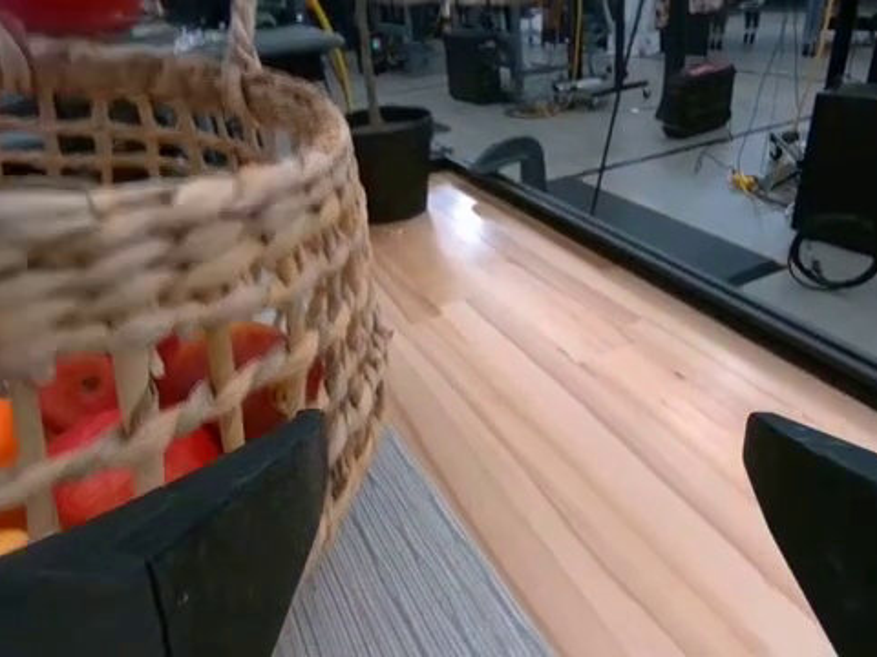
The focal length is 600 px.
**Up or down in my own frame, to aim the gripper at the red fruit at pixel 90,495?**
down

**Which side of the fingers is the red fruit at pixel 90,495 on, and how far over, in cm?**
10.2 centimetres to the left

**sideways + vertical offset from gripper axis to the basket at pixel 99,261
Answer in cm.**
8.8 centimetres to the left, 2.7 centimetres up

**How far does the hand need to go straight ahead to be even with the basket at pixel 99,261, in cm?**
about 1.8 centimetres

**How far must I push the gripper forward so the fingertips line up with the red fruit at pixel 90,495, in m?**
about 0.016 metres

